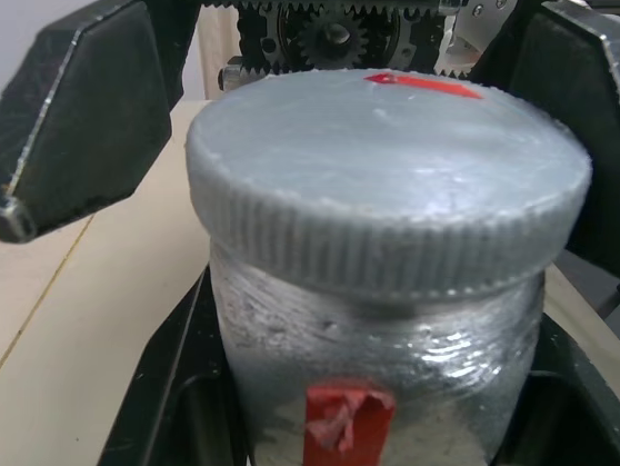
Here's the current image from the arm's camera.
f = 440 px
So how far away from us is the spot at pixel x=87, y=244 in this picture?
The camera is 0.331 m from the spot at pixel x=87, y=244.
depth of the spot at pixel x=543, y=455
Approximately 0.065 m.
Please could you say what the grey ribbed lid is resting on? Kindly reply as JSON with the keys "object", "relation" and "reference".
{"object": "grey ribbed lid", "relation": "on", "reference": "silvery jar"}
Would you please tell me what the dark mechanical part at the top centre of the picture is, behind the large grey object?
It is a toothed gear.
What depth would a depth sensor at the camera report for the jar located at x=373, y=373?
Somewhere near 0.054 m.
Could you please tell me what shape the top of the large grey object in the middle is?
Its top is round.
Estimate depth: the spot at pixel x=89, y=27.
0.060 m, roughly.
